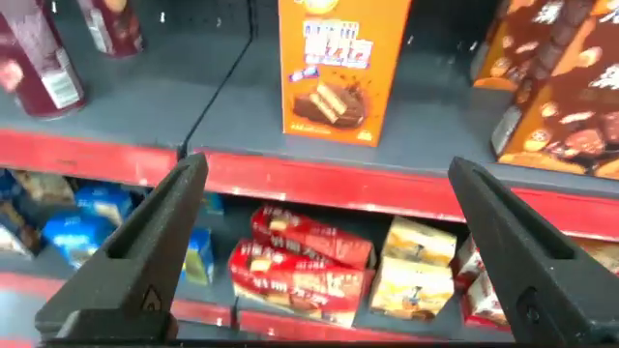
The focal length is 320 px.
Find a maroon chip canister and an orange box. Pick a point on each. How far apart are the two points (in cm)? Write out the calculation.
Maroon chip canister: at (110, 17), depth ≈ 43.0 cm
Orange box: at (340, 34), depth ≈ 27.6 cm
Difference in the image plane ≈ 31.5 cm
Depth difference = 43.0 - 27.6 = 15.4 cm
Straight-line distance = √(difference in the image plane² + depth difference²) = √(31.5² + 15.4²) = 35.1 cm
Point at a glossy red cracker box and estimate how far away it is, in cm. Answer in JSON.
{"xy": [276, 275], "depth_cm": 50.7}
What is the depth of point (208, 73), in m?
0.437
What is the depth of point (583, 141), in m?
0.302
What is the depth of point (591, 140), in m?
0.300
